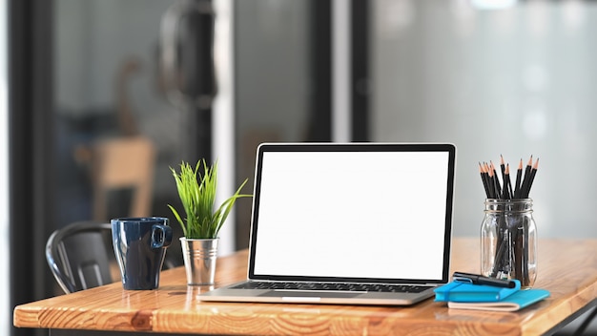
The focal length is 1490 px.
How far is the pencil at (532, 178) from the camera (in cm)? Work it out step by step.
Edge pixels: (537, 157), (526, 198)
True size across the view ≈ 6.2 cm
Size in pixels = sqrt((537 - 526)^2 + (198 - 157)^2) = 42 px
Distance from the camera = focal length * true size / size in pixels = 1490 * 6.2 / 42 = 220.0 cm
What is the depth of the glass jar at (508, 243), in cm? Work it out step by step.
Edge pixels: (523, 199), (523, 288)
True size across the view ≈ 13.0 cm
Size in pixels = 288 - 199 = 89 px
Distance from the camera = focal length * true size / size in pixels = 1490 * 13.0 / 89 = 217.6 cm
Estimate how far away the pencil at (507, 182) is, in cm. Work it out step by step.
Edge pixels: (506, 163), (509, 199)
True size across the view ≈ 5.3 cm
Size in pixels = sqrt((509 - 506)^2 + (199 - 163)^2) = 36 px
Distance from the camera = focal length * true size / size in pixels = 1490 * 5.3 / 36 = 219.4 cm
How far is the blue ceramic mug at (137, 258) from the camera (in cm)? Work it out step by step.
Edge pixels: (141, 217), (141, 290)
True size across the view ≈ 10.8 cm
Size in pixels = 290 - 217 = 73 px
Distance from the camera = focal length * true size / size in pixels = 1490 * 10.8 / 73 = 220.4 cm
